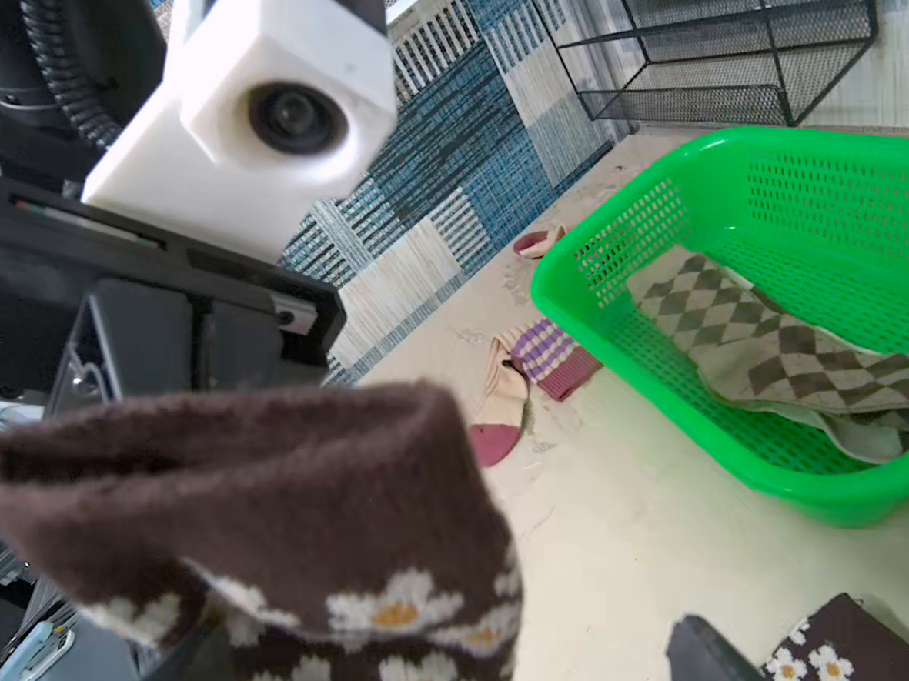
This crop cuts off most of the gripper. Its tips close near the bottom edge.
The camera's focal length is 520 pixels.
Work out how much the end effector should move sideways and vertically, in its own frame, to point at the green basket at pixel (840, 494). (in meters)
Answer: 0.199 to the right, then 0.089 down
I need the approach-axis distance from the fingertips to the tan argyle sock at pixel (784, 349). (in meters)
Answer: 0.300
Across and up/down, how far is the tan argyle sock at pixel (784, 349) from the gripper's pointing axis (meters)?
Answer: 0.254 to the right, then 0.084 down
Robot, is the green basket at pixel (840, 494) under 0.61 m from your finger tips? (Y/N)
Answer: Y
